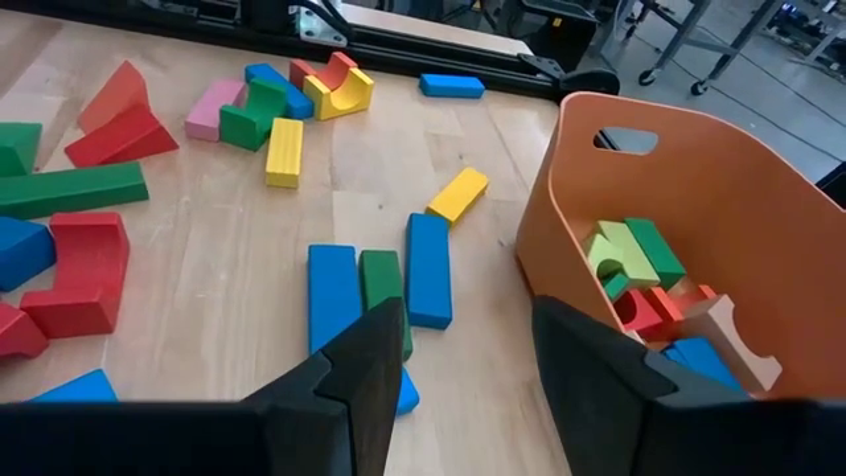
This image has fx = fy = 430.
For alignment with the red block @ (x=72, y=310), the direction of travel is left.
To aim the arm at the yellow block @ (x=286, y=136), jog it 12 cm left and 1 cm up.
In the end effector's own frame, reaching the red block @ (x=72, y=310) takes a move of 18 cm left, 5 cm down and 8 cm forward.
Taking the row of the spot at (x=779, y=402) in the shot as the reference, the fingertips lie above it.
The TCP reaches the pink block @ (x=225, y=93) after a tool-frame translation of 18 cm left, 5 cm up and 28 cm forward.
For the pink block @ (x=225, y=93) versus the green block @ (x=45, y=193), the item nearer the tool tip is the green block.
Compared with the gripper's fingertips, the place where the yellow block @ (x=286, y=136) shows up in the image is higher.
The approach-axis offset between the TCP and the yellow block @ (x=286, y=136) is 25 cm.
